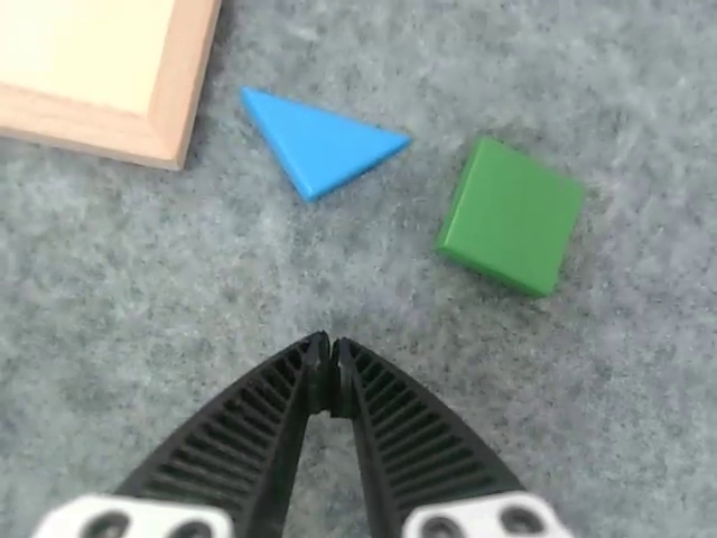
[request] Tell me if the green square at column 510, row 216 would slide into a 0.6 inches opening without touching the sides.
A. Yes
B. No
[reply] B. No
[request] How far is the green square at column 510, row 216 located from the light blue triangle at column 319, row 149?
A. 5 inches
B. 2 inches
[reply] B. 2 inches
